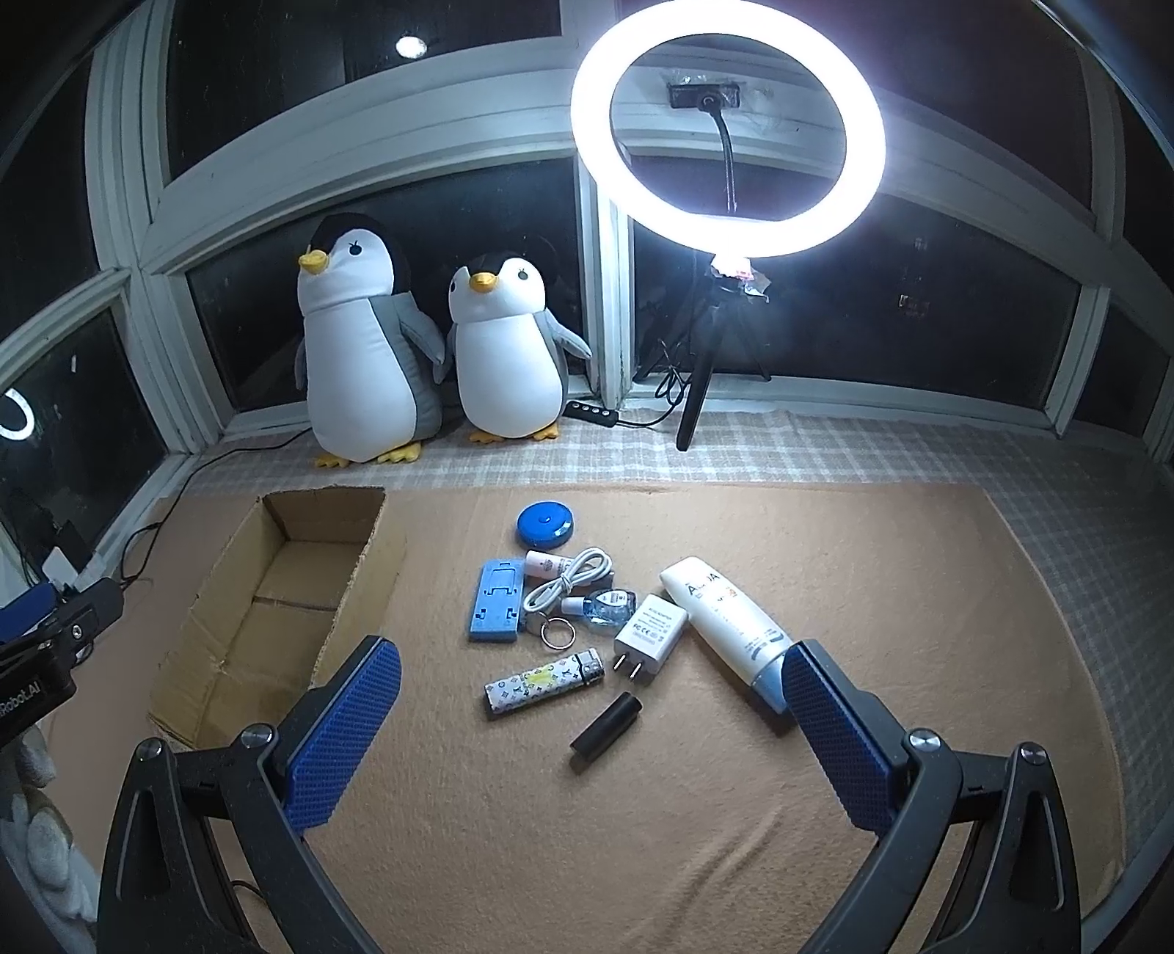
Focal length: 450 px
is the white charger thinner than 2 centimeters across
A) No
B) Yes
A

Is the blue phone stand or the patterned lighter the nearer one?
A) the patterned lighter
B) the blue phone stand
A

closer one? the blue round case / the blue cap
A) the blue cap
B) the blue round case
A

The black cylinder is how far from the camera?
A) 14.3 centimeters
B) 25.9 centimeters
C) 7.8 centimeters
B

